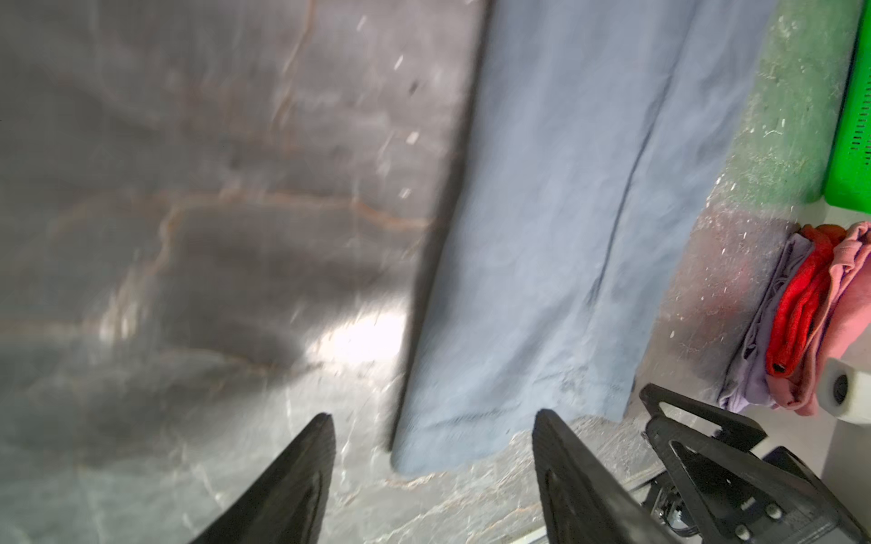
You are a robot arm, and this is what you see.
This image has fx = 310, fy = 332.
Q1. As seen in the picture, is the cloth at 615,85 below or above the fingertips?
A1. In the picture, the cloth at 615,85 is above the fingertips.

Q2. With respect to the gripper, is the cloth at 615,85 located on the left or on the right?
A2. It's right for the cloth at 615,85.

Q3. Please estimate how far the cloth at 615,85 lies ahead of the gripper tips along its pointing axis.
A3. Around 3.8 inches forward.

